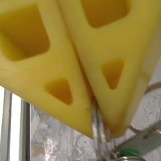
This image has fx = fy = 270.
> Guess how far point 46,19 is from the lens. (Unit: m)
0.059
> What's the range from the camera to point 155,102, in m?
0.242
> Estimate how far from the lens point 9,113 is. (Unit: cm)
27.5
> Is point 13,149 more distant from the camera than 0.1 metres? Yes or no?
yes
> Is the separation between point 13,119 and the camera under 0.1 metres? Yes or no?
no
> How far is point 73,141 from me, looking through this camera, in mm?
240
